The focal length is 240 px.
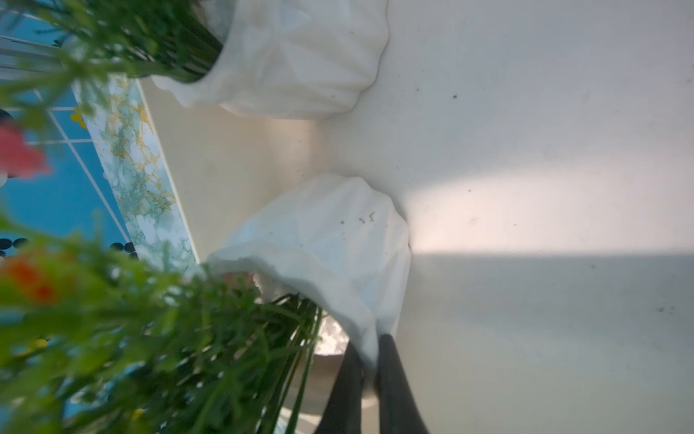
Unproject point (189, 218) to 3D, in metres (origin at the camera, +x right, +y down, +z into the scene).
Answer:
(-0.097, 0.003, 0.138)

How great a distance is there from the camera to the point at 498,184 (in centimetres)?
12.6

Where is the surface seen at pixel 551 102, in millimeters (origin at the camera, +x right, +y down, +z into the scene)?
(86, -46, 108)

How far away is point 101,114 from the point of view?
30.2 cm

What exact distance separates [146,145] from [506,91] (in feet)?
1.121

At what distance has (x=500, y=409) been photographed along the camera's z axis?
0.154 metres

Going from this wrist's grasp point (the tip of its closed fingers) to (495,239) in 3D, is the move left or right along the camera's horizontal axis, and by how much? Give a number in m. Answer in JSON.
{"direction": "right", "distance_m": 0.073}

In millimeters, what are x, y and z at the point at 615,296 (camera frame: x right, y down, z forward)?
(121, 37, 114)

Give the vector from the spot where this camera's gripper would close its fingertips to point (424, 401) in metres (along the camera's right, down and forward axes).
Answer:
(0.047, 0.079, 0.084)

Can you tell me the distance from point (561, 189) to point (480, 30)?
0.079 metres

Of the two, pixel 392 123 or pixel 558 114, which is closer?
pixel 558 114

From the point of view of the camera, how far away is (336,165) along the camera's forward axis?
164mm

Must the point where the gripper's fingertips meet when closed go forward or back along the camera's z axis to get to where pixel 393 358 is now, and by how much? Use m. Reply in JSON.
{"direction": "back", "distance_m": 0.019}

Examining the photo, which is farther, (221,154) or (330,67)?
(221,154)

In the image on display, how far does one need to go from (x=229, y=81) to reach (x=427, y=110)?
9.5cm

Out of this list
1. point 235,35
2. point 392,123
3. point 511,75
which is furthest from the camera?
point 392,123

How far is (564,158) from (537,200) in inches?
0.81

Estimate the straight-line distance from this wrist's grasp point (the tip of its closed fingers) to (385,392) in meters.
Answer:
0.032

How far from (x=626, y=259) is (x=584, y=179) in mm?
39

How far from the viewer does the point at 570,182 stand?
11.2cm

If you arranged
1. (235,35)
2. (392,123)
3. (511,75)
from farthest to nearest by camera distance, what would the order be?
1. (392,123)
2. (511,75)
3. (235,35)

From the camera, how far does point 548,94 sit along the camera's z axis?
0.355ft

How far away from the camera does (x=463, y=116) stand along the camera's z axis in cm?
12.5

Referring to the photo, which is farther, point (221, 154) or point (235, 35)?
point (221, 154)

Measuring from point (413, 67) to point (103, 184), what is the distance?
1.826ft

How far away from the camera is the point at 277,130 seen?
0.178 m

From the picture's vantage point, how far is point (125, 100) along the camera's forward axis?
266 millimetres
